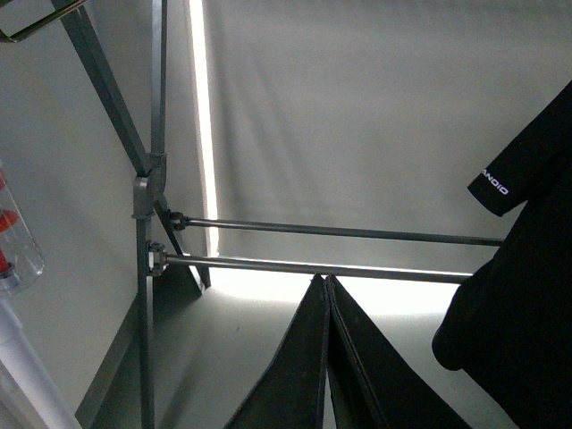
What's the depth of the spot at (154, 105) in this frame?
It's about 0.868 meters away.
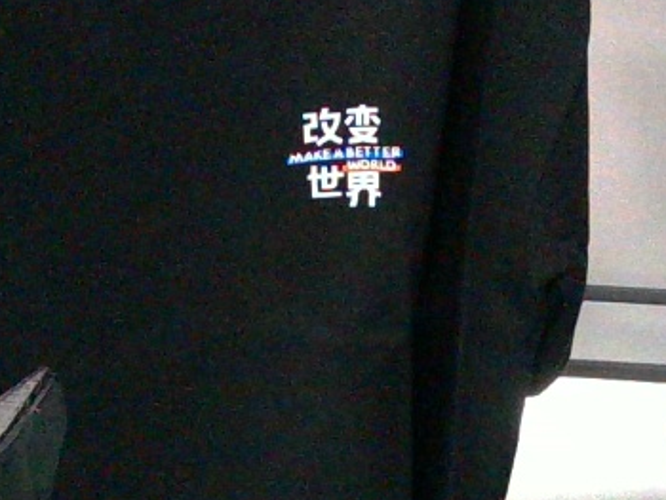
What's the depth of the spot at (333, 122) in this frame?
It's about 0.316 meters away.
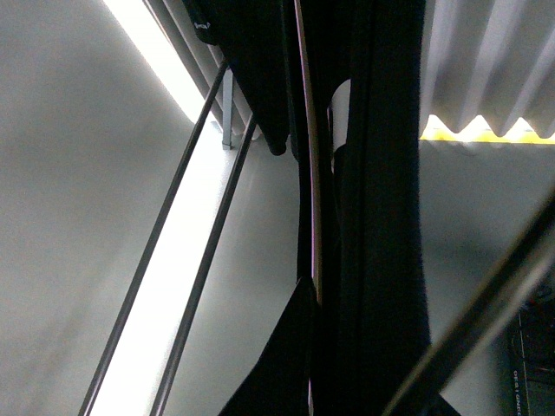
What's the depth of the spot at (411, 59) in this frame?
It's about 0.077 meters away.
